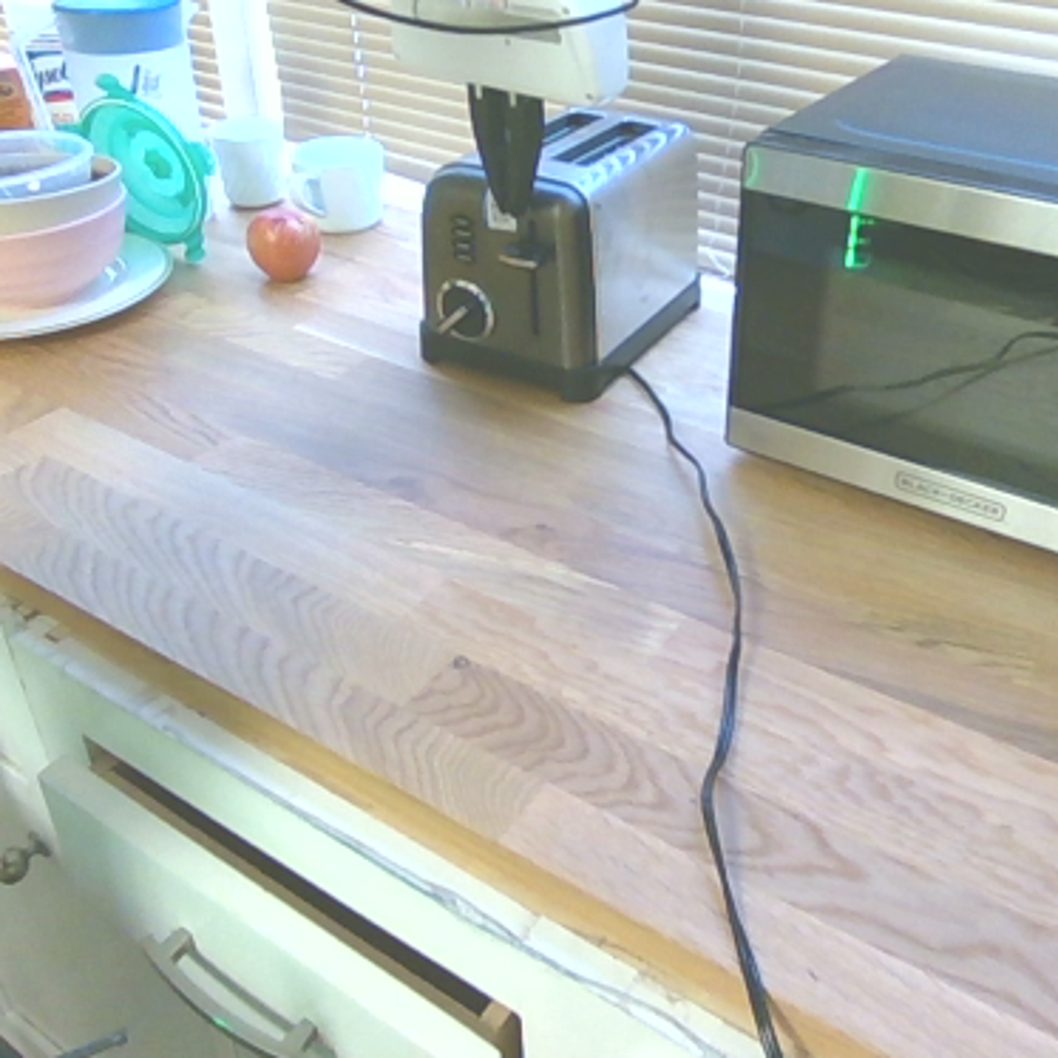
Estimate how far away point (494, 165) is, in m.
0.819
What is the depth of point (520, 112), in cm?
77.9
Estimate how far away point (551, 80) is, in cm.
73.9
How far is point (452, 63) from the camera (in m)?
0.791
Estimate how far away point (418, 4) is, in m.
0.792
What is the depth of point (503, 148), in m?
0.812
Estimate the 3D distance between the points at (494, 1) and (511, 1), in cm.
1.1
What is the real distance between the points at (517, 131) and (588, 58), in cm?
10.1
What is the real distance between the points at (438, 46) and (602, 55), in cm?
14.9
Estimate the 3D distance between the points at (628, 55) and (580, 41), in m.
0.039
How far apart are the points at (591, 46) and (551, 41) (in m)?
0.037
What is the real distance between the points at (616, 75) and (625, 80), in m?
0.010
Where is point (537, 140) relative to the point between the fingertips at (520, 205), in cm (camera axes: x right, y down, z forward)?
1.6, -4.0, -3.8
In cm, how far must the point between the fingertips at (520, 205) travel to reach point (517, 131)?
6.5
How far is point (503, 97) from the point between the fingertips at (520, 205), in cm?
8.1
